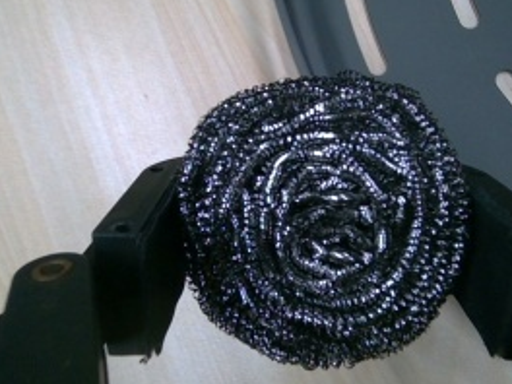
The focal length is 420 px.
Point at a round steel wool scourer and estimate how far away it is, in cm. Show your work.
Location: (322, 189)
Edge pixels: (186, 238), (467, 204)
Apparent span = √((467 − 186)² + (238 − 204)²) = 283 px
True span ≈ 4.6 cm
Depth = focal length × true span ÷ apparent span = 420 × 4.6 ÷ 283 = 6.8 cm
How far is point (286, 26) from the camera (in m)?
0.176
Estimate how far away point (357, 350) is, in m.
0.066
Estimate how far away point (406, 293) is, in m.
0.065
